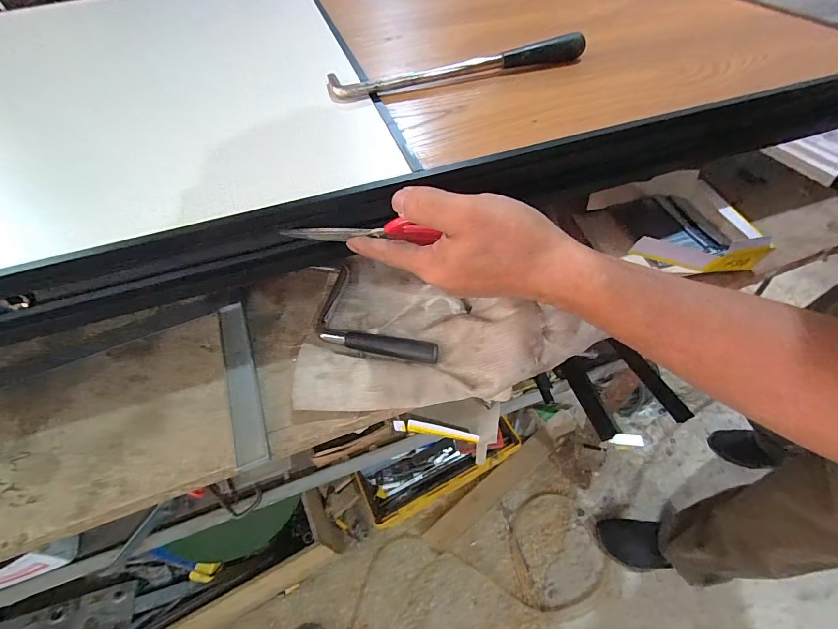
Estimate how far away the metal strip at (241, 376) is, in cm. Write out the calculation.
Edges: (234, 302), (254, 467)
Real size ~ 15.8 cm
Size in pixels = sqrt((254 - 234)**2 + (467 - 302)**2) = 166 px
Focal length ~ 380 px
Depth = focal length * real size / size in pixels = 380 * 15.8 / 166 = 36.2 cm
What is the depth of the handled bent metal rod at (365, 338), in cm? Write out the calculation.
Edges: (335, 268), (439, 359)
Real size ~ 13.9 cm
Size in pixels = sqrt((439 - 335)**2 + (359 - 268)**2) = 138 px
Depth = focal length * real size / size in pixels = 380 * 13.9 / 138 = 38.3 cm
